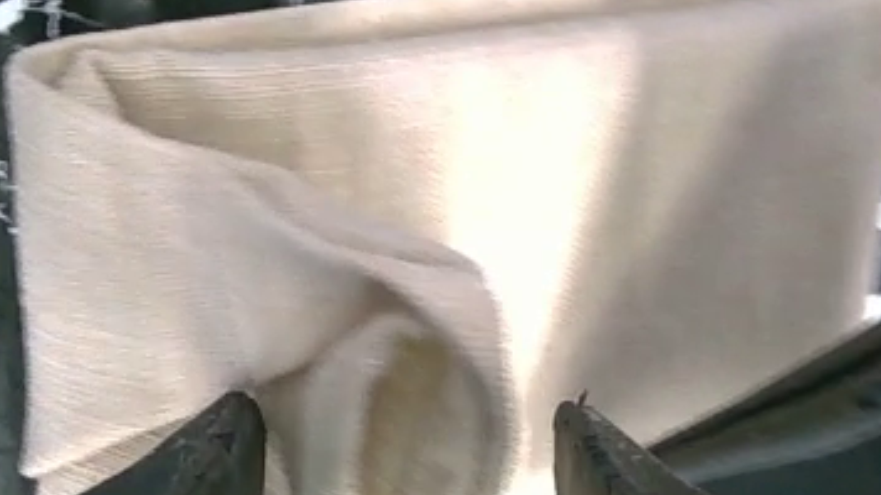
From the end effector fingertips to the cloth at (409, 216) it is four centimetres.
